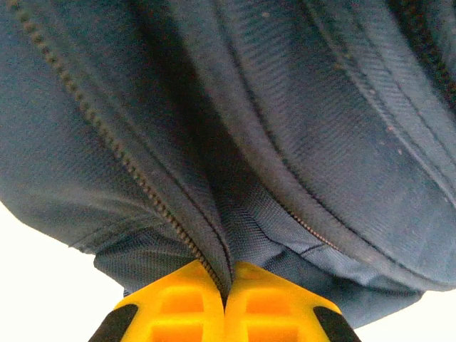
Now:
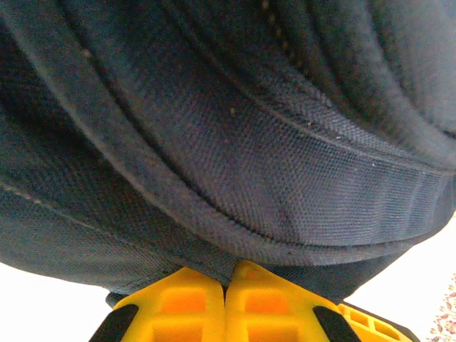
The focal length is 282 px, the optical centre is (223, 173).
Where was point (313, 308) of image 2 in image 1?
on the gripper
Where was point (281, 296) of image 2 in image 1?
on the gripper
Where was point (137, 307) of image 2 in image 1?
on the gripper
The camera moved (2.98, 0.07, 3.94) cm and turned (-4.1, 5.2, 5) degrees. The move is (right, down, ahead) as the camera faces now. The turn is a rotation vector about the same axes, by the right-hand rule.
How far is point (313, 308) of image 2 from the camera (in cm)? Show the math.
Match in image 1: it moves with the camera, so can't triangulate
Depth by eye ~ 6.3 cm
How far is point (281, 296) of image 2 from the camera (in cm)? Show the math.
Match in image 1: it moves with the camera, so can't triangulate
Depth by eye ~ 7.0 cm
